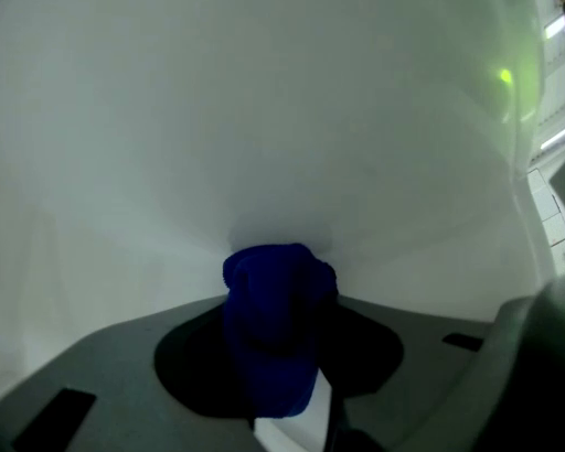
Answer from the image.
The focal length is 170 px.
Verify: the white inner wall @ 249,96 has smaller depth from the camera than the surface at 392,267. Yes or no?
Yes
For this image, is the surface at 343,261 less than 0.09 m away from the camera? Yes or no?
No
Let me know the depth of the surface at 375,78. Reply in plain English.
Relative to the camera, the surface at 375,78 sits at a depth of 0.078 m.
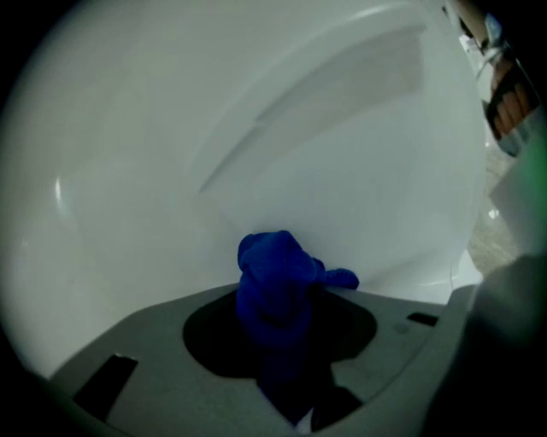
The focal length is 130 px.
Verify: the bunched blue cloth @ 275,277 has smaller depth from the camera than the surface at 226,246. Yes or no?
Yes
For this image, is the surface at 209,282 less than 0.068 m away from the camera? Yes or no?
No
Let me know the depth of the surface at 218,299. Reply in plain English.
Relative to the camera, the surface at 218,299 sits at a depth of 0.078 m.
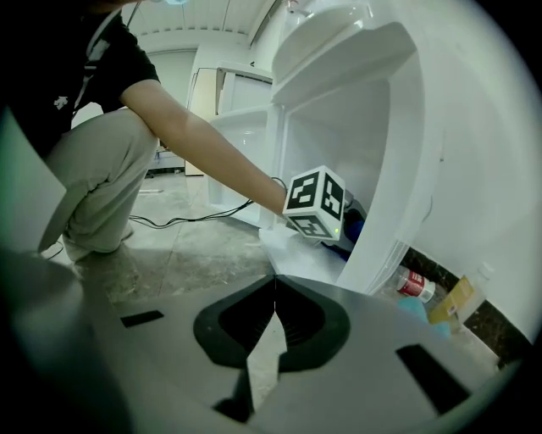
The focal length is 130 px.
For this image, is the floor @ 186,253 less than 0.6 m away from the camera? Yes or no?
Yes
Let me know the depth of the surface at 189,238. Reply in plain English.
Relative to the camera, the surface at 189,238 sits at a depth of 0.386 m.
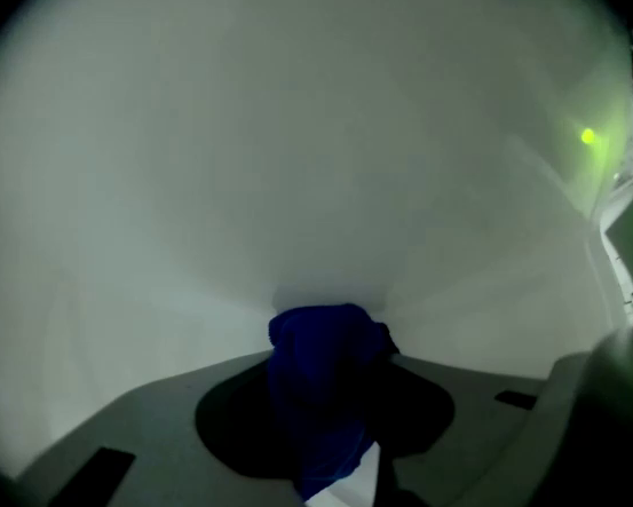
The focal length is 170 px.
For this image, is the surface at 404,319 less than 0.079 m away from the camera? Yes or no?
No
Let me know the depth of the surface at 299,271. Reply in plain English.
Relative to the camera, the surface at 299,271 sits at a depth of 0.096 m.
